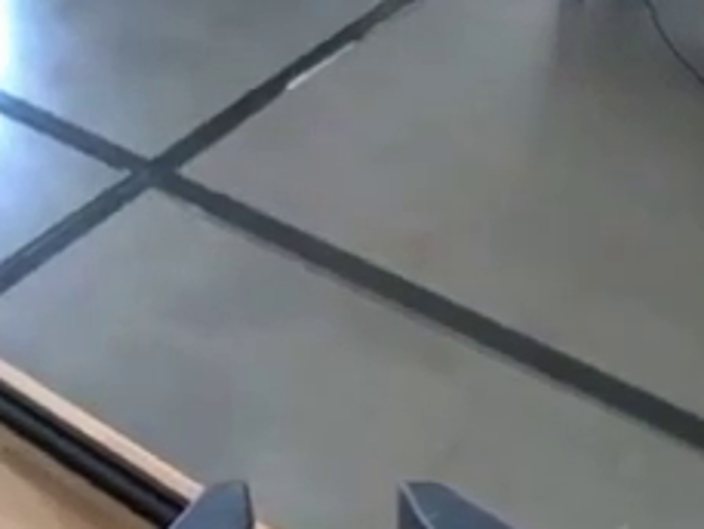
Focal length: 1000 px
Q1. nearer the camera? the point at (607,465) or the point at (481,173)
A1. point at (607,465)

Q2. How far is the point at (582,133) from where the picture was taken in feet? Round it. Leave out the unit.
A2. 9

Q3. Does the point at (684,66) lie beyond 20 feet of the camera?
A3. no

Q4. Which of the point at (250,47) and the point at (235,250) is the camera farther from?
A4. point at (250,47)

